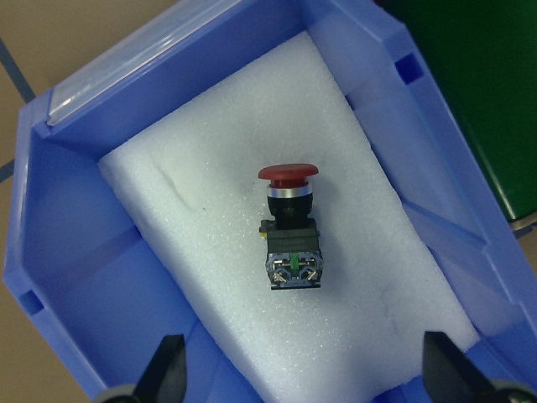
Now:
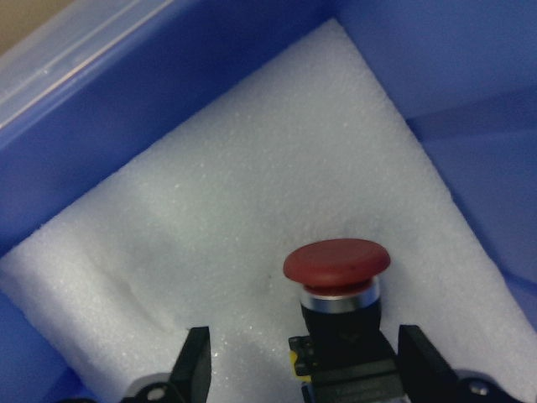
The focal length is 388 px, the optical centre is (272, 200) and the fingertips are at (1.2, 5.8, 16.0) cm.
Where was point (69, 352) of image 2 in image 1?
[135, 215]
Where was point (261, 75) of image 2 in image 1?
[259, 62]
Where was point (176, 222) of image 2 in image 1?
[202, 145]
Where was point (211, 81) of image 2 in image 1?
[228, 64]
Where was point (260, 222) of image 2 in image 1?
[250, 149]
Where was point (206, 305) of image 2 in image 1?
[215, 195]
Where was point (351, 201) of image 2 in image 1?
[306, 142]
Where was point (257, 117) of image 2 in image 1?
[254, 87]
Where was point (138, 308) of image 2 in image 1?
[177, 193]
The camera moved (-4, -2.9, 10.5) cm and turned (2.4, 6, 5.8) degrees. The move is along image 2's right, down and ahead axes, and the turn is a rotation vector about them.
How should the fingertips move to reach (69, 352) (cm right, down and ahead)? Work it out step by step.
Same point in image 1: (135, 215)
Lens distortion: small
Corrected for the turn = (135, 215) rotated by (-2.4, -6, -5.8) degrees = (90, 249)
Disparity in y = 249 - 352 = -103 px
Pixels from centre = 249 - 200 = 49 px
Depth = (focal length · move down - pixels from centre · move ahead) / disparity = (388 · (-2.9) - 49 · 10.5) / (-103) = (-1125.2 - 514.5) / (-103) = -1639.7 / (-103) = 15.9 cm
Right of the camera = (x - centre x) · depth / focal length = (69 - 272) · 15.9 / 388 = -8.3 cm
Down from the camera = (y - centre y) · depth / focal length = (352 - 200) · 15.9 / 388 = 6.2 cm
From the fingertips = (right, down, depth) - fingertips = (-8.3, 6.2, 15.9) - (1.2, 5.8, 16.0) = (-9.5, 0.4, -0.1) cm
Would the fingertips close on that exact spot? no
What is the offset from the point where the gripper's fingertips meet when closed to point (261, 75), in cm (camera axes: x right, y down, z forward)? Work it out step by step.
Same point in image 1: (259, 62)
Lens distortion: small
Corrected for the turn = (259, 62) rotated by (-2.4, -6, -5.8) degrees = (205, 83)
Disparity in x = 205 - 261 = -56 px
Pixels from centre = 205 - 272 = -67 px
Depth = (focal length · move right - pixels from centre · move ahead) / disparity = (388 · (-4) - (-67) · 10.5) / (-56) = (-1552 - (-703.5)) / (-56) = -848.5 / (-56) = 15.2 cm
Right of the camera = (x - centre x) · depth / focal length = (261 - 272) · 15.2 / 388 = -0.4 cm
Down from the camera = (y - centre y) · depth / focal length = (75 - 200) · 15.2 / 388 = -4.9 cm
From the fingertips = (right, down, depth) - fingertips = (-0.4, -4.9, 15.2) - (1.2, 5.8, 16.0) = (-1.6, -10.7, -0.8) cm
Would the fingertips close on that exact spot? no
